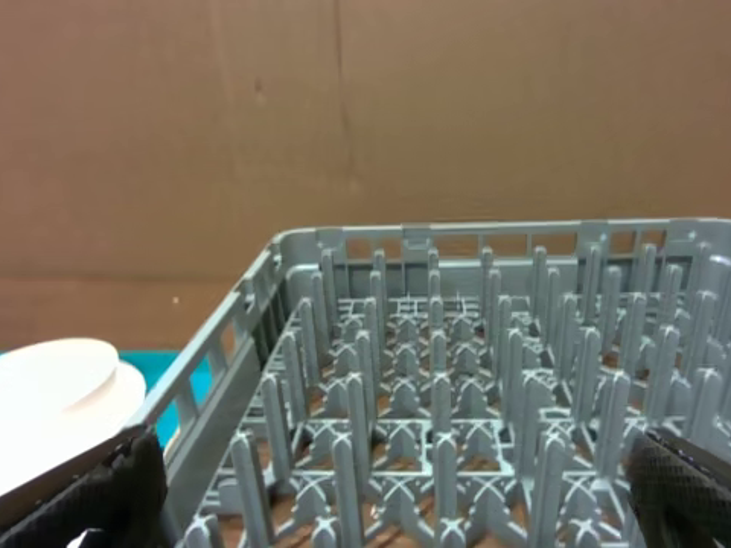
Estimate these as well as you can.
Prompt: Compared with the spot at <539, 297>, is the spot at <142, 235> closer to the camera? (yes/no)
Response: no

Prompt: When you look at this photo, can you tell me which of the two, the spot at <82, 317> or the spot at <195, 451>, is positioned farther away from the camera that took it?
Response: the spot at <82, 317>

Prompt: Which is closer: the spot at <504, 133>, the spot at <262, 261>?
Response: the spot at <262, 261>

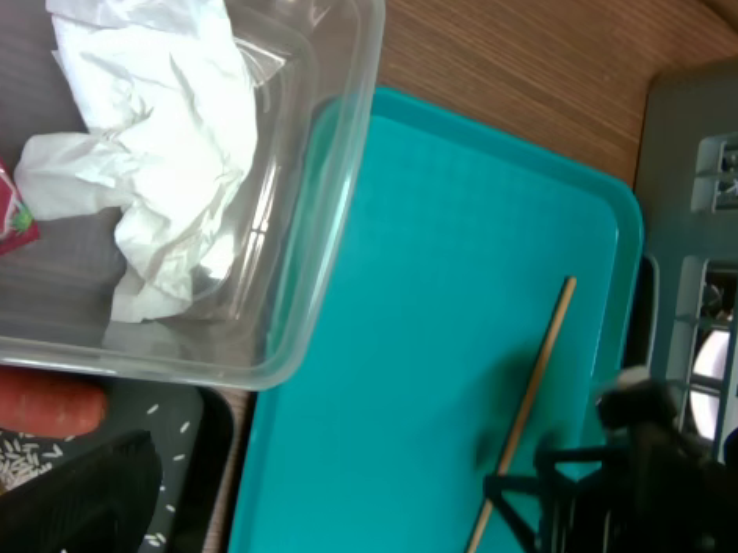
Prompt: Compared with the spot at <39, 159>, is the spot at <282, 46> closer to the camera? (yes/no)
Response: no

Prompt: When you look at this photo, can you tell me which of the two, the spot at <38, 400> or the spot at <422, 357>, is positioned farther away from the camera that took it?
Response: the spot at <422, 357>

Prompt: Which is closer: the spot at <320, 293>, the spot at <580, 296>?
Response: the spot at <320, 293>

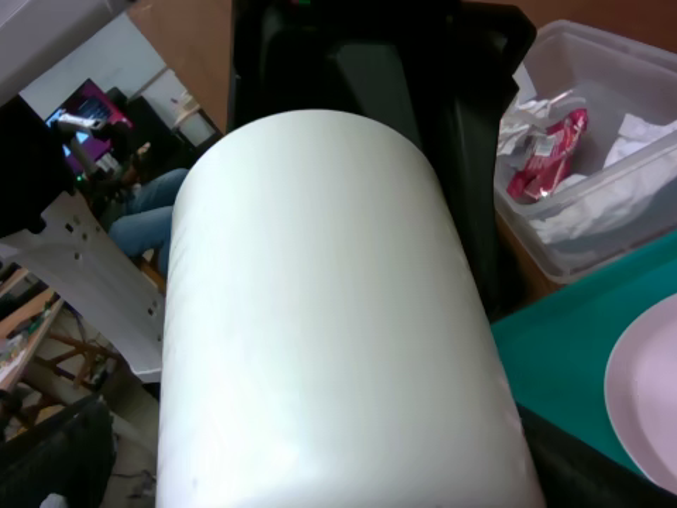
Prompt: Compared with the spot at <342, 185>, is the spot at <674, 302> closer to the camera? (yes/no)
Response: no

Prompt: When you look at this photo, can you tell me which of the two, the spot at <615, 328> or the spot at <429, 209>, is positioned farther away from the camera that took it?
Response: the spot at <615, 328>

Prompt: Which is closer: the spot at <271, 323>, the spot at <528, 43>?
Response: the spot at <271, 323>

